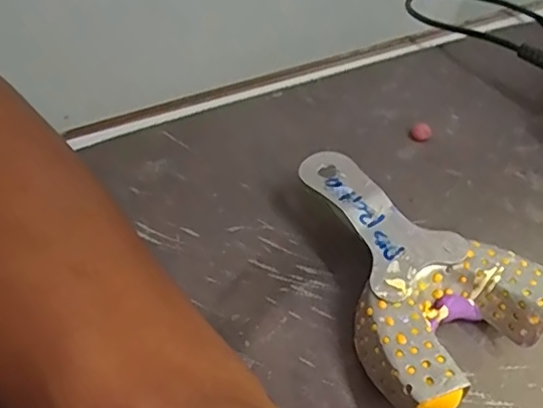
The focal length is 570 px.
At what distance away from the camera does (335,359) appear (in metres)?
0.187

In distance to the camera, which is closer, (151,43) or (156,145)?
(156,145)

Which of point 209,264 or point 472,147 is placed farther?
point 472,147

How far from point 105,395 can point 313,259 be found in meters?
0.102

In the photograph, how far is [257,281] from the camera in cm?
20.6

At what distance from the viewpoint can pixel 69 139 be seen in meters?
0.255

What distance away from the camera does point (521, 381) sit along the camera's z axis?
0.182 m

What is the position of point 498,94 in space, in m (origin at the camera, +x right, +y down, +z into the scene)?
(0.113, -0.054, 0.280)

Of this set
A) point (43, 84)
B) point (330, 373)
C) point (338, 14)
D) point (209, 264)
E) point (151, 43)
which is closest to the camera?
point (330, 373)

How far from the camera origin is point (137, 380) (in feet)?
0.435

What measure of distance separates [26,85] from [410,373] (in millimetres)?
184

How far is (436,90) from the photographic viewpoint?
10.96 inches

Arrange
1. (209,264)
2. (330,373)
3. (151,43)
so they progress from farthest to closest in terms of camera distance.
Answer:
(151,43) → (209,264) → (330,373)

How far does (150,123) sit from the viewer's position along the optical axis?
26.0cm

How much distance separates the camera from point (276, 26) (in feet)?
1.442

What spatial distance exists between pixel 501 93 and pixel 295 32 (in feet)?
0.741

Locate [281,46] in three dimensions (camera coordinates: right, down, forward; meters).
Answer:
(0.008, -0.126, 0.461)

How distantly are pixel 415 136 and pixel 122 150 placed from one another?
0.419 ft

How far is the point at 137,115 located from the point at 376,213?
12.5cm

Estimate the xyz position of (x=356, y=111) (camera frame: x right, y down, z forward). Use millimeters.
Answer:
(40, -43, 265)

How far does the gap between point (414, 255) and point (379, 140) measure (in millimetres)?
82

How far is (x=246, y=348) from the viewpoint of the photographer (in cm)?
19.0

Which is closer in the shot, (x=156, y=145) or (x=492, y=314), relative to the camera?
(x=492, y=314)
